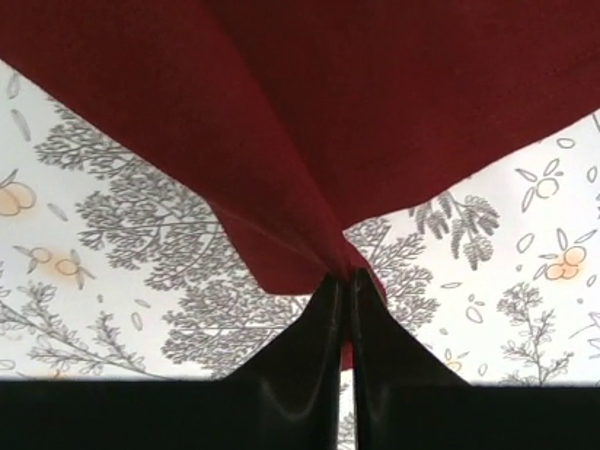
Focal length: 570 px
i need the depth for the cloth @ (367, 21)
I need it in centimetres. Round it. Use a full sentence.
Looking through the camera, the cloth @ (367, 21) is about 13 centimetres away.
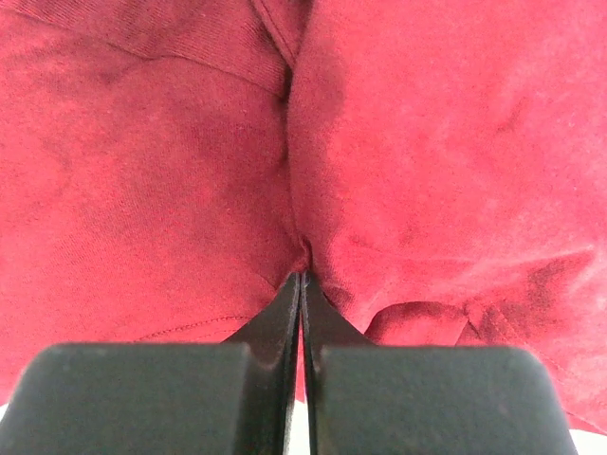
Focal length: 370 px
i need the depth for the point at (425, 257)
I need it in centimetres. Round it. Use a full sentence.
Looking through the camera, the point at (425, 257) is about 15 centimetres away.
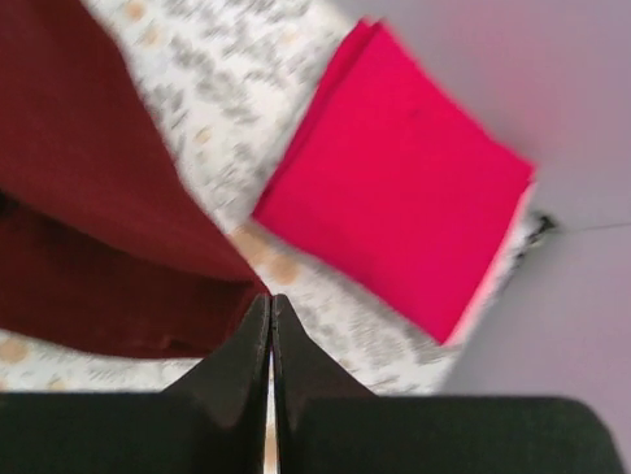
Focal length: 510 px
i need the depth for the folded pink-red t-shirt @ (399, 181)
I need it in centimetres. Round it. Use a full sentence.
Looking through the camera, the folded pink-red t-shirt @ (399, 181) is about 48 centimetres away.
